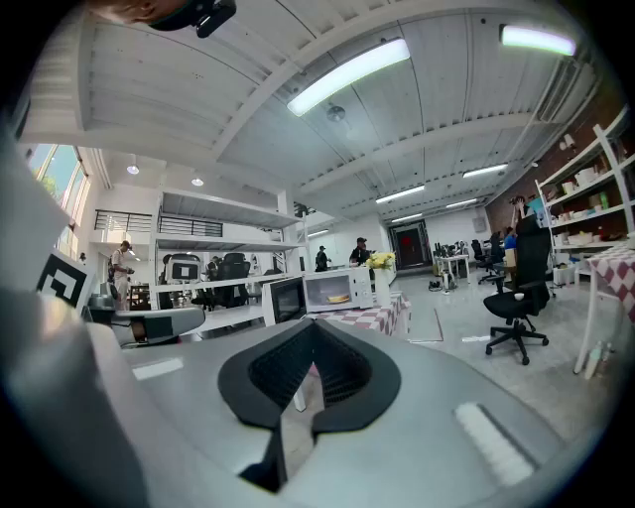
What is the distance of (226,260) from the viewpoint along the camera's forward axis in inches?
74.74

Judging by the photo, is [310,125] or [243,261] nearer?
[310,125]

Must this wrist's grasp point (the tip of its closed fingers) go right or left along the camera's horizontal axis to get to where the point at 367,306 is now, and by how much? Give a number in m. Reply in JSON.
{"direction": "right", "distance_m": 0.303}

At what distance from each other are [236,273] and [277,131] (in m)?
2.074

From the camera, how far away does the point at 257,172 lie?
96.06 inches

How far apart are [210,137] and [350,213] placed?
4.242 meters

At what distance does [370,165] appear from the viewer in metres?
2.422

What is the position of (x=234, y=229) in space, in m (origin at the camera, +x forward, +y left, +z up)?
(4.605, 2.758, 0.586)

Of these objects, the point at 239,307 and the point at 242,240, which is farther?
the point at 239,307

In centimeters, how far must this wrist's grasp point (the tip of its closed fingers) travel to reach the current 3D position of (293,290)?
72.9

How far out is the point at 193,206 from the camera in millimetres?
1354

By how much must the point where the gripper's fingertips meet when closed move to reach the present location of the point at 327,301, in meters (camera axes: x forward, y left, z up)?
(0.805, -0.072, -0.287)

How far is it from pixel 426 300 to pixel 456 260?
223.3 centimetres

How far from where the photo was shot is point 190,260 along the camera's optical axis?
1.154 m

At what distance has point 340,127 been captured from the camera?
178.3 centimetres

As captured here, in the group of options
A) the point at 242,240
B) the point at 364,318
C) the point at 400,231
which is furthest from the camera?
the point at 400,231

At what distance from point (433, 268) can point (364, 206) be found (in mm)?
3519

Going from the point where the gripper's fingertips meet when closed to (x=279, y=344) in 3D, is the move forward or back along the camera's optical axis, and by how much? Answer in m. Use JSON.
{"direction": "back", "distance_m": 0.037}

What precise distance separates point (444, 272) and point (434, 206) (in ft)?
8.223

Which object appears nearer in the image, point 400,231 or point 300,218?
point 300,218

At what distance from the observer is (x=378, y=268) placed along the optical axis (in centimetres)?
88.5

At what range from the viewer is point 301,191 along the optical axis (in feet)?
10.789

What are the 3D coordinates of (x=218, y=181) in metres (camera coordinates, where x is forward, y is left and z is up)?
(2.799, 2.174, 1.459)

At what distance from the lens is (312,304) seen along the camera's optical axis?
0.921 metres

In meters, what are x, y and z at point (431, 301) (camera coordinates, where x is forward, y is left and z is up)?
(2.594, -2.369, -1.126)

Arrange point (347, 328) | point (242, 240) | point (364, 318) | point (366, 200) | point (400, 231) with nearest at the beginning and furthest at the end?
point (347, 328) < point (364, 318) < point (242, 240) < point (366, 200) < point (400, 231)

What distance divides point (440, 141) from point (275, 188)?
119.35 inches
